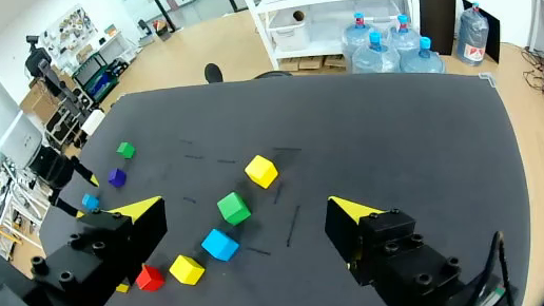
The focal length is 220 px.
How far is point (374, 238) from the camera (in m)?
0.062
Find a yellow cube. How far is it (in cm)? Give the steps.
Pixel: (261, 171)
Endpoints: (251, 162), (272, 179)
Apparent size = sqrt((272 - 251)^2 + (179 - 162)^2) = 27 px
Real size: about 3.9 cm
Depth = focal length * real size / apparent size = 220 * 3.9 / 27 = 31.8 cm
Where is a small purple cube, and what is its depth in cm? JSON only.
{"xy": [116, 177], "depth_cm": 42.0}
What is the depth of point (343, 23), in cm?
157.2
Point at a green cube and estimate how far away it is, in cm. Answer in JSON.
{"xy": [233, 209], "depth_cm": 27.4}
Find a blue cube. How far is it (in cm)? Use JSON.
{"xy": [219, 245], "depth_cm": 24.4}
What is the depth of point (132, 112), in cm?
65.9
